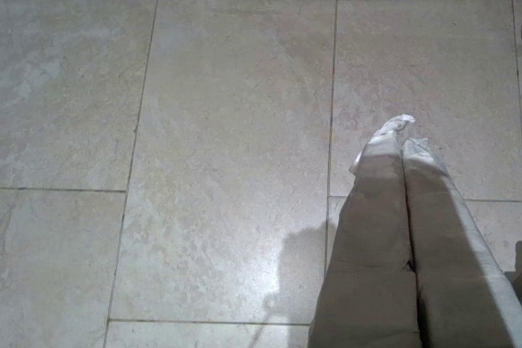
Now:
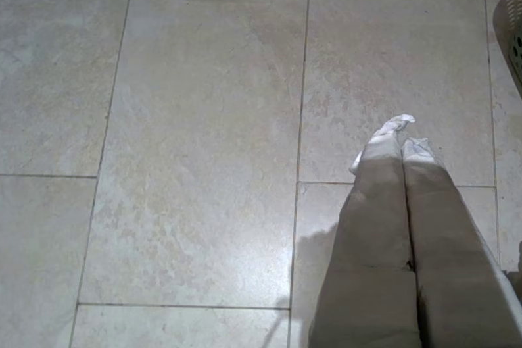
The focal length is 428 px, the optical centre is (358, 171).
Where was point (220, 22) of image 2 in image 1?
[248, 34]
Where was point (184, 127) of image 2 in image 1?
[213, 140]
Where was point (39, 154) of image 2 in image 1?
[67, 168]
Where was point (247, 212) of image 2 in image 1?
[278, 227]
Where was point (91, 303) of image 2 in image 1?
[122, 319]
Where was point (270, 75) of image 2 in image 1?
[299, 88]
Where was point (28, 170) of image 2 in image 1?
[57, 184]
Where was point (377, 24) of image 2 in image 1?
[405, 36]
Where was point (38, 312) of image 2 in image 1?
[69, 329]
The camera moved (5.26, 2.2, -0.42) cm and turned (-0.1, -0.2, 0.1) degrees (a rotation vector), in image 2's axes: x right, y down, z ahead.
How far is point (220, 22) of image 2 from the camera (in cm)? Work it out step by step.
In image 1: (248, 34)
Lens distortion: small
Corrected for the turn = (248, 34) rotated by (0.1, 0.2, -0.1) degrees = (249, 33)
Parallax in x = 249 - 220 = 29 px
Pixels from centre = 249 - 358 = -109 px
Depth = (focal length × move right - pixels from centre × move ahead) / parallax = (428 × 5.26 - (-109) × (-0.42)) / 29 = (2251.28 - 45.78) / 29 = 2205.5 / 29 = 76.1 cm
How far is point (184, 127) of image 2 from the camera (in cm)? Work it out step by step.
In image 1: (213, 140)
Lens distortion: small
Corrected for the turn = (213, 140) rotated by (0.1, 0.2, -0.1) degrees = (215, 140)
Parallax in x = 215 - 184 = 31 px
Pixels from centre = 215 - 358 = -143 px
Depth = (focal length × move right - pixels from centre × move ahead) / parallax = (428 × 5.26 - (-143) × (-0.42)) / 31 = (2251.28 - 60.06) / 31 = 2191.22 / 31 = 70.7 cm
